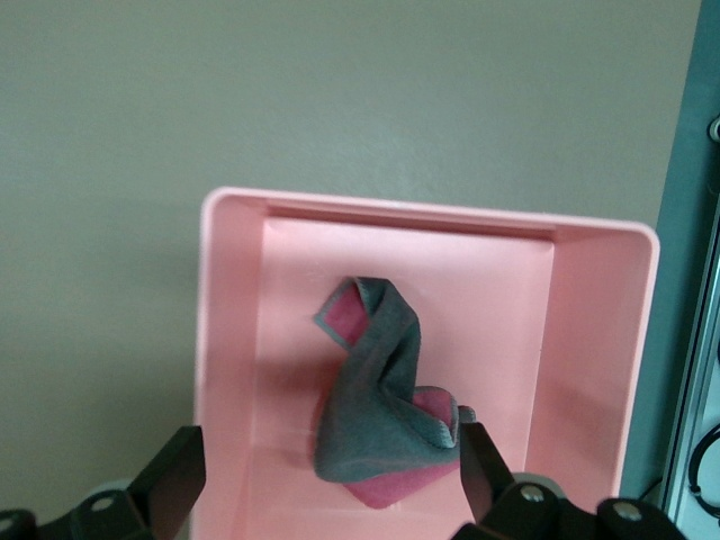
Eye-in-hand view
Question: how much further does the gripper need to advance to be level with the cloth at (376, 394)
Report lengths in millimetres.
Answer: 133

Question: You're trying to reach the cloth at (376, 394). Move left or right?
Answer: right

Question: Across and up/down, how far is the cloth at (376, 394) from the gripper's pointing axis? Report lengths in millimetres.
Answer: right by 22, down by 41

